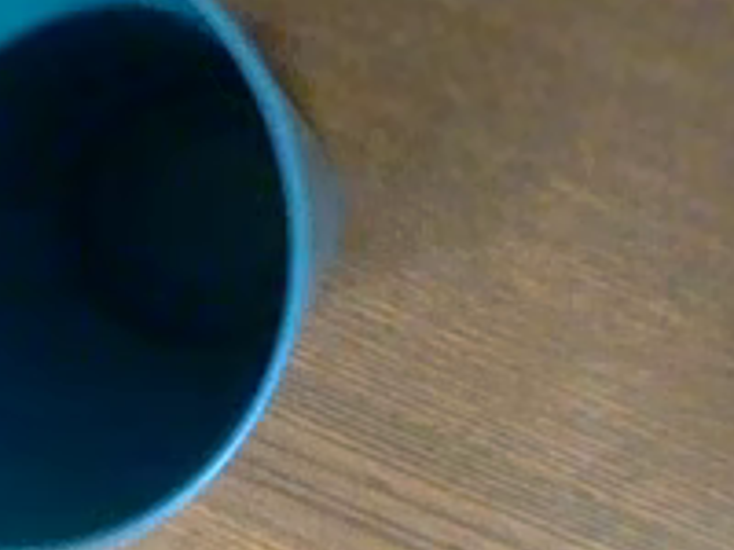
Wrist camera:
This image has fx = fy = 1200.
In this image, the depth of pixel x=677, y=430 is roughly 318 mm.
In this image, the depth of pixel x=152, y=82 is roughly 318 mm.
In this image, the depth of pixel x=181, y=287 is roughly 325 mm.
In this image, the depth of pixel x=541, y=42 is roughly 314 mm.
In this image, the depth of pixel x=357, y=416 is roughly 325 mm.
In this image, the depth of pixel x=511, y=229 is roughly 318 mm.
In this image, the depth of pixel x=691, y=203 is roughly 314 mm.
